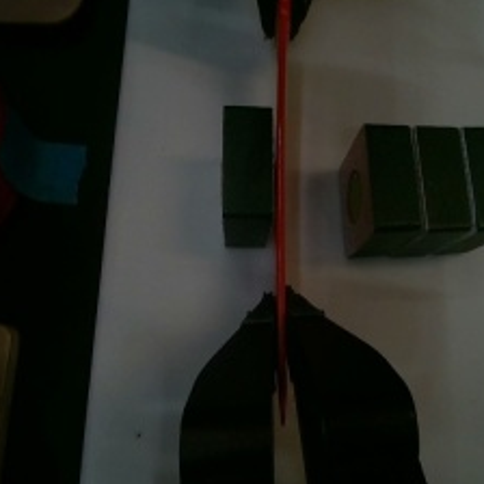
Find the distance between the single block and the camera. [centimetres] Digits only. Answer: 12.6
